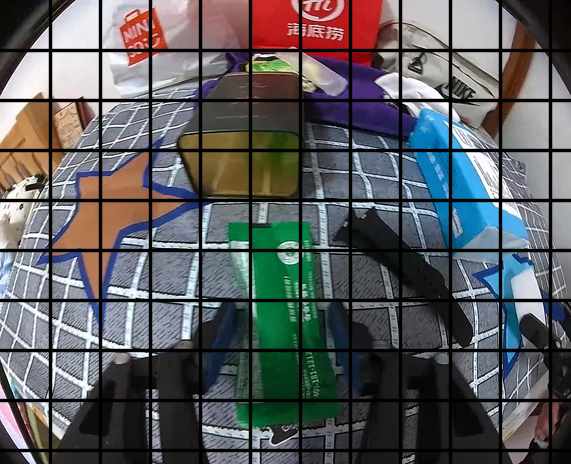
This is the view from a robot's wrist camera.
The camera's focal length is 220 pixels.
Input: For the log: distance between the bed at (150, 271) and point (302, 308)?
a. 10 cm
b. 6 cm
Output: a. 10 cm
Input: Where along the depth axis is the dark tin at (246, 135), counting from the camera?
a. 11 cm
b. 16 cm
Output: a. 11 cm
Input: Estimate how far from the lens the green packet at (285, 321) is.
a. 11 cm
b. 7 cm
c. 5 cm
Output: a. 11 cm
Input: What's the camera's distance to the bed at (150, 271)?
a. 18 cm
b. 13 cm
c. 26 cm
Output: b. 13 cm
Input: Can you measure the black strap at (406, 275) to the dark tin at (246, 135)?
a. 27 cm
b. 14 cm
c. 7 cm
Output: b. 14 cm
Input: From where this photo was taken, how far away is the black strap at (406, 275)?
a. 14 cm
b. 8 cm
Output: a. 14 cm
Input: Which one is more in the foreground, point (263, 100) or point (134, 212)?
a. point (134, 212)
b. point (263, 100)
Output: b. point (263, 100)
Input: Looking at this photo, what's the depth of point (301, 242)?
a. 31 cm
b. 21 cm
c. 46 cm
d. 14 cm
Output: d. 14 cm
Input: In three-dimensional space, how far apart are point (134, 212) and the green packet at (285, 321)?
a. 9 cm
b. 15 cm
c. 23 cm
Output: b. 15 cm
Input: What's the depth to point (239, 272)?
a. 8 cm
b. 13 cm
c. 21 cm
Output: b. 13 cm
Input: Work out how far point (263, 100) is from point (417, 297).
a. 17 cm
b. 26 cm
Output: a. 17 cm
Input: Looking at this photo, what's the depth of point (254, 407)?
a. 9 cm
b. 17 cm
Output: a. 9 cm
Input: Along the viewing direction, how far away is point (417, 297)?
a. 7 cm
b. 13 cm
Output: b. 13 cm
